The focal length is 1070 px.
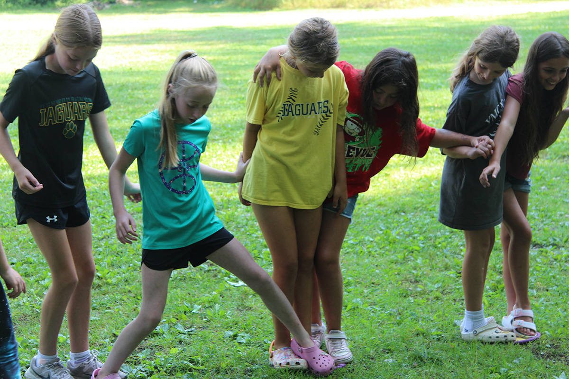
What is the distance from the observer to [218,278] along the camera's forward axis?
823cm

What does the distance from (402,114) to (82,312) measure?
6.42 feet

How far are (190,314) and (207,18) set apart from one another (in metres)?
54.0

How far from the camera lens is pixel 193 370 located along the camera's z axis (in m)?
5.96

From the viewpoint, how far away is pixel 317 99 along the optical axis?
5.20m

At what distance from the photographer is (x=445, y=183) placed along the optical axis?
630 cm

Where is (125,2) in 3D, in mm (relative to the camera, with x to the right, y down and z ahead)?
(-11537, -13600, 77750)

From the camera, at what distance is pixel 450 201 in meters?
6.20

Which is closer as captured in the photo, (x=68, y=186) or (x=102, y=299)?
(x=68, y=186)

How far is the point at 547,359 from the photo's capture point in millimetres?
6047

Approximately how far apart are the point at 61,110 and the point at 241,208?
20.5 ft

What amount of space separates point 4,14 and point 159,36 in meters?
19.9

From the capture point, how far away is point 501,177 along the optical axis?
19.7ft

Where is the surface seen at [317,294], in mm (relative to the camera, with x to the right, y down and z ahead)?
(195, 623, 6328)

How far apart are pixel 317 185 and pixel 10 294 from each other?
1783 mm

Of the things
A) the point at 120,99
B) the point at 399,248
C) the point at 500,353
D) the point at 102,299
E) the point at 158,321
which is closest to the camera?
the point at 158,321

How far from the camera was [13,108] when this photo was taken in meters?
4.83

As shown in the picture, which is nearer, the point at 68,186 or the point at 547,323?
the point at 68,186

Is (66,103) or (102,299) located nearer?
(66,103)

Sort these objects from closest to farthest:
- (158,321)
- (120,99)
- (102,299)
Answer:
(158,321), (102,299), (120,99)

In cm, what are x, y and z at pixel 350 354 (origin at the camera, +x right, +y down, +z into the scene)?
(37, 92, 601)

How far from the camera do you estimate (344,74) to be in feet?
18.3

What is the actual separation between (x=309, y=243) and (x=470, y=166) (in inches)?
41.6
